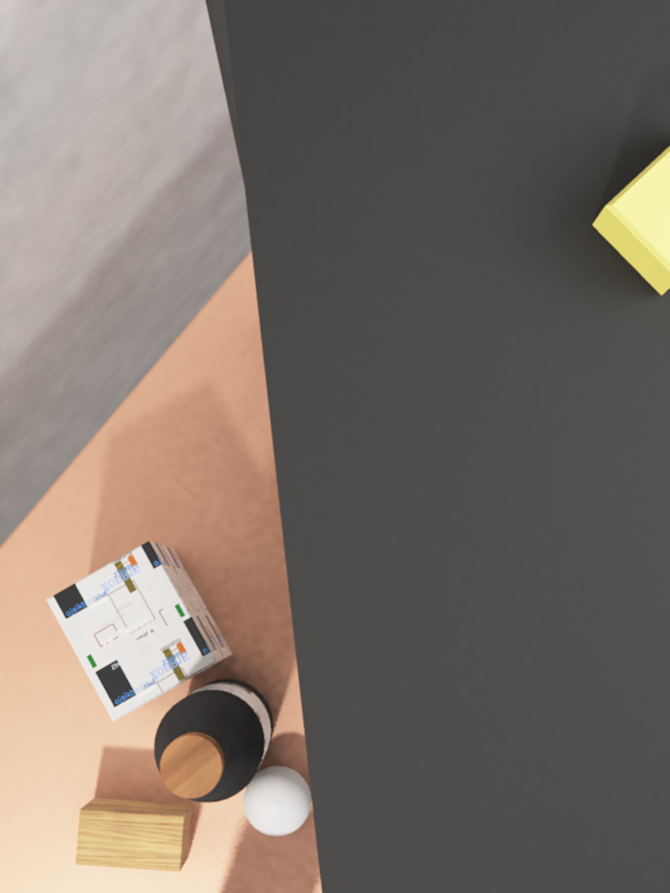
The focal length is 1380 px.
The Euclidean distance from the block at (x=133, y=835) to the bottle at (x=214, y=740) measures 19.4 centimeters.
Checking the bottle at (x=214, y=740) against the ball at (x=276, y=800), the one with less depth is the bottle.
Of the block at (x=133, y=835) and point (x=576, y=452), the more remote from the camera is the block at (x=133, y=835).
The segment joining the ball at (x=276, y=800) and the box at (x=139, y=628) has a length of 15.4 centimeters.
